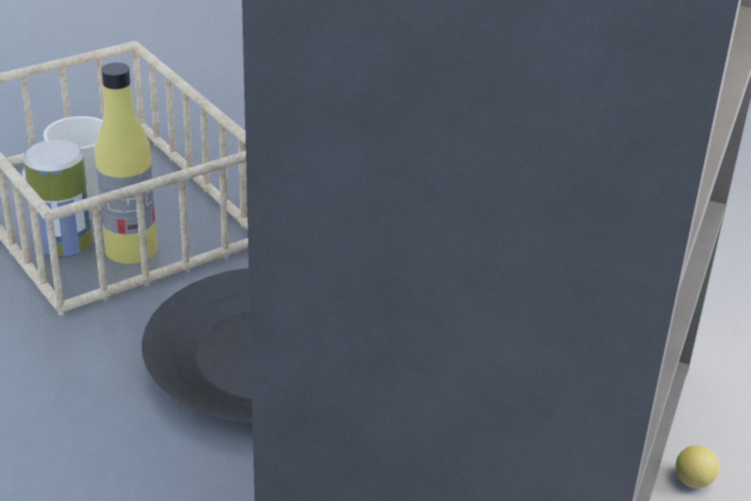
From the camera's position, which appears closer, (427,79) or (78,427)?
(427,79)

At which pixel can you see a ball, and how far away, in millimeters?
(697,466), 1152 millimeters

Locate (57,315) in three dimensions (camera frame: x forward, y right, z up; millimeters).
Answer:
(1356, -342, -70)

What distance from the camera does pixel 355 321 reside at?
33.09 inches

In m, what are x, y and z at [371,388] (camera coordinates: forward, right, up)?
(0.868, -0.003, -0.095)

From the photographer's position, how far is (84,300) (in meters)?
1.363

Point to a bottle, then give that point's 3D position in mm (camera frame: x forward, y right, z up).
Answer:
(123,168), at (1370, -274, 89)

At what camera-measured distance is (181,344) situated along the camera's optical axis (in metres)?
1.309

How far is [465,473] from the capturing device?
877 mm

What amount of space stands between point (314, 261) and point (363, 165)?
87 millimetres

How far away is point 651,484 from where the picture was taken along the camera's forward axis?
3.797 ft

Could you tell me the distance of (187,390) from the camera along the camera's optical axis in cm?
124.1

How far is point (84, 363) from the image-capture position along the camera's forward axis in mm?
1292

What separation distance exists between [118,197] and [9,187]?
306 millimetres

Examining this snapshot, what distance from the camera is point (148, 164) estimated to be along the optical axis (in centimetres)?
139.1

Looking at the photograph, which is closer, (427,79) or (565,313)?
(427,79)

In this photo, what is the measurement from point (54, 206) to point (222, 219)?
0.186m

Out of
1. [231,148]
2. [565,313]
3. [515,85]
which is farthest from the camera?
[231,148]

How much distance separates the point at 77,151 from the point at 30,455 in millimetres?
376
